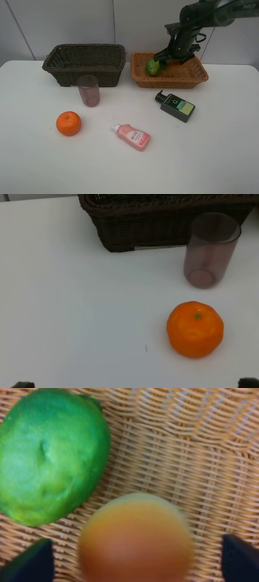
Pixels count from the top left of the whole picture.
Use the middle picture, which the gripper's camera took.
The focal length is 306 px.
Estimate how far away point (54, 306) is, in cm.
48.1
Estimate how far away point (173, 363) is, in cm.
42.1
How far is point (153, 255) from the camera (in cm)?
54.4
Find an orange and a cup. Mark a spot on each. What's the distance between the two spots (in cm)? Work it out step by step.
Orange: pixel (195, 329), depth ≈ 39.2 cm
Cup: pixel (210, 249), depth ≈ 42.9 cm
Difference in the image plane ≈ 11.2 cm
Depth difference = 42.9 - 39.2 = 3.7 cm
Distance = sqrt(difference in the image plane^2 + depth difference^2) = sqrt(11.2^2 + 3.7^2) = 11.8 cm
